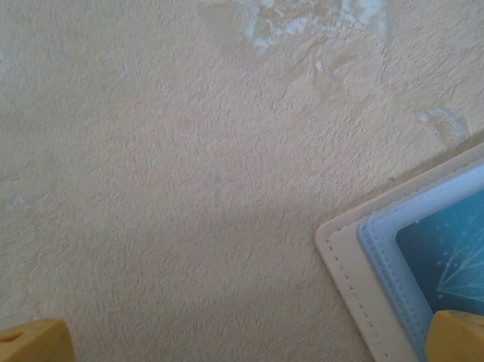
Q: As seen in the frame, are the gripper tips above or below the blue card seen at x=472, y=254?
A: below
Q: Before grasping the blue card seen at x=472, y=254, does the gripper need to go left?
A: no
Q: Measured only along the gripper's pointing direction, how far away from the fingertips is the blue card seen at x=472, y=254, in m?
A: 0.010 m
